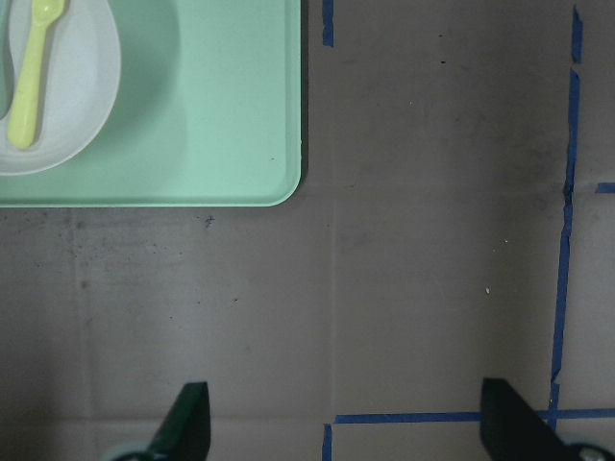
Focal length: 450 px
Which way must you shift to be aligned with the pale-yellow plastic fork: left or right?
Left
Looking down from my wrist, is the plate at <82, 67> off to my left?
Yes
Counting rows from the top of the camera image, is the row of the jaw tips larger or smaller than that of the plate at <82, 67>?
Larger
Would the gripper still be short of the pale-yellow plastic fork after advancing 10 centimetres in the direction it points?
Yes
